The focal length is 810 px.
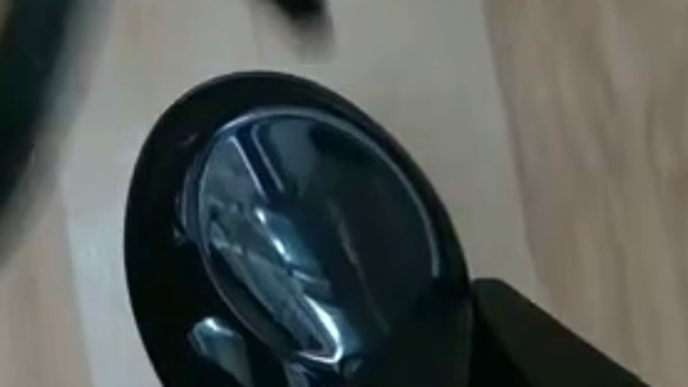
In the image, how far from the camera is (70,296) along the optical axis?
16.0cm

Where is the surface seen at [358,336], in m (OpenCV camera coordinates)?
(0.002, 0.019, 0.106)

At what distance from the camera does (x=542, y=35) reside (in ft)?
0.492

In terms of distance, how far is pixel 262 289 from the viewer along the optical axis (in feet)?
0.352

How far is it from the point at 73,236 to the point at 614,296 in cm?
10.4

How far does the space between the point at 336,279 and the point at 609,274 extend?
0.215ft

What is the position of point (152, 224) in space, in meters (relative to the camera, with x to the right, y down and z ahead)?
(-0.025, 0.004, 0.110)

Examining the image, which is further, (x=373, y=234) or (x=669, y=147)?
(x=669, y=147)

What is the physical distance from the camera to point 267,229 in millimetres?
108

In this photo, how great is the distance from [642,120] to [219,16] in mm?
83

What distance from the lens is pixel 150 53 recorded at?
0.520 ft

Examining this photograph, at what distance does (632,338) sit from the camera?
14.7 centimetres

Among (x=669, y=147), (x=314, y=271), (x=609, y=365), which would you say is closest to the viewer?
(x=609, y=365)

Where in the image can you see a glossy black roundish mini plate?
[281, 234]

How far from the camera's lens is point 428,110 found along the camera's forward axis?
152mm

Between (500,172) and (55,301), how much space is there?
8.9 cm

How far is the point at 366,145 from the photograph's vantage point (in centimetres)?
10.9

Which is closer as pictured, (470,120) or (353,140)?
(353,140)
